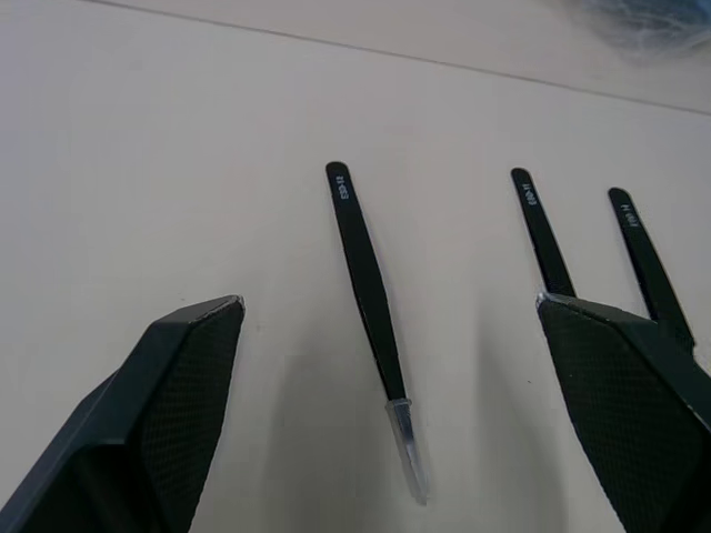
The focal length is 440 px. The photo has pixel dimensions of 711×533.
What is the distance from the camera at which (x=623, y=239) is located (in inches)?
7.06

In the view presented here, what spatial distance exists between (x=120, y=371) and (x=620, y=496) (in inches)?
3.25

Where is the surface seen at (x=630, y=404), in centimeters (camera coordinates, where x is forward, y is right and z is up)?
(6.8, 4.4, -2.2)

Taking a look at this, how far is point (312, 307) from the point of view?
14.5cm

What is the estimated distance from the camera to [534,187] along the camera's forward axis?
186 millimetres

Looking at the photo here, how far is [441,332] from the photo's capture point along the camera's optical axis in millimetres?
144

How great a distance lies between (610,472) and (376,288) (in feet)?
0.27

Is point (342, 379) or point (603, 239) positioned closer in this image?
point (342, 379)

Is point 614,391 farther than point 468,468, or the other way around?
point 468,468

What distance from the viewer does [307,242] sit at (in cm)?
15.9

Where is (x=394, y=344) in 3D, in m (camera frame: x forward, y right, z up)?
(0.130, 0.012, -0.023)

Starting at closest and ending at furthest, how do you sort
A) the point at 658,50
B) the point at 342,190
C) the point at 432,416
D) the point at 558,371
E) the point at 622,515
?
the point at 622,515 < the point at 558,371 < the point at 432,416 < the point at 342,190 < the point at 658,50

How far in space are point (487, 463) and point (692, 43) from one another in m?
0.33

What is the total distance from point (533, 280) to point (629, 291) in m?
0.04

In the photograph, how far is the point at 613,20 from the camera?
0.28m

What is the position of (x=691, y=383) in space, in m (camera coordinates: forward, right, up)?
(0.061, 0.047, -0.017)

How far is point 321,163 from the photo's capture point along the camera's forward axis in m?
0.18

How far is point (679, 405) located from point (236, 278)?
0.399 feet

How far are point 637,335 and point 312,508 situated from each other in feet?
0.28

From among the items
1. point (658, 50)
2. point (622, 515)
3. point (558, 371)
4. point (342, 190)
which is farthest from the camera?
point (658, 50)

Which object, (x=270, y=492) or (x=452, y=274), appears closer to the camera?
(x=270, y=492)

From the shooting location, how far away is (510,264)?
166 millimetres

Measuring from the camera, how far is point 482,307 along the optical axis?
5.99 inches
